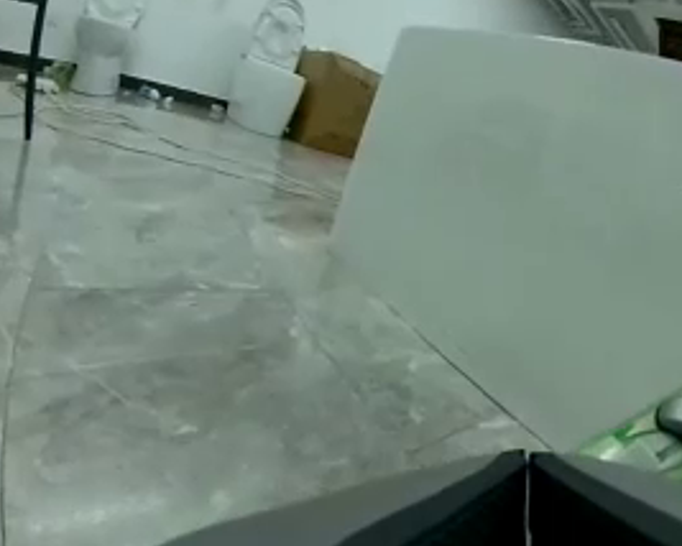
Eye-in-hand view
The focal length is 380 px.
which farther the spot at (588, 261) vs the spot at (616, 29) = The spot at (616, 29).
range to the spot at (430, 197) = 72 cm.
farthest of the spot at (596, 31) and the spot at (376, 103) = The spot at (596, 31).
